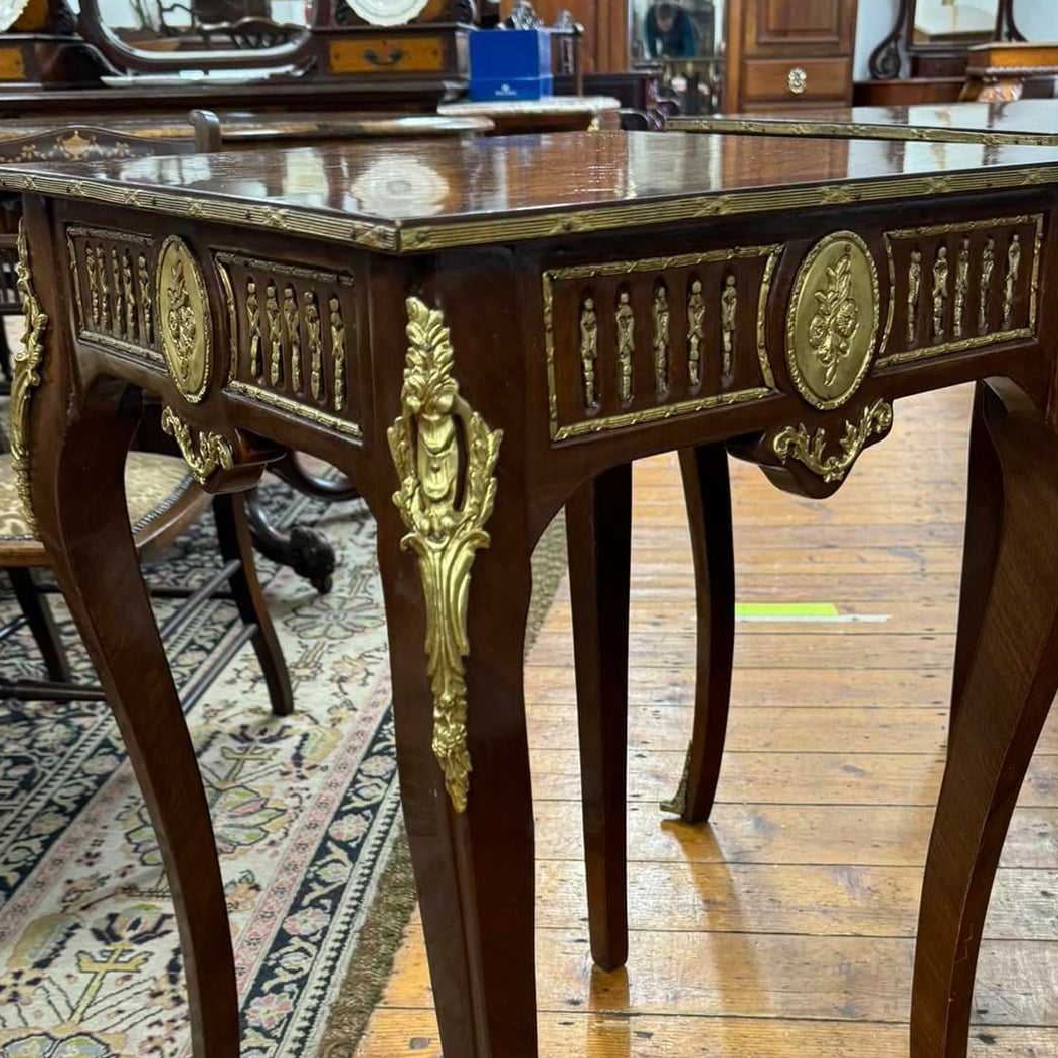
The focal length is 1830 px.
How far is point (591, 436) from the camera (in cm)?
83.3
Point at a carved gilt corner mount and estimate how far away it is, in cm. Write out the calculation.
Pixel: (441, 520)
Edges: (425, 304), (457, 812)
Size in pixels = √((457 − 425)² + (812 − 304)²) = 509 px
Actual size ≈ 22.0 cm
Distance from the camera = focal length × actual size ÷ size in pixels = 1830 × 22.0 ÷ 509 = 79.1 cm
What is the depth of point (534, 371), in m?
0.798
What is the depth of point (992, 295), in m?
0.998
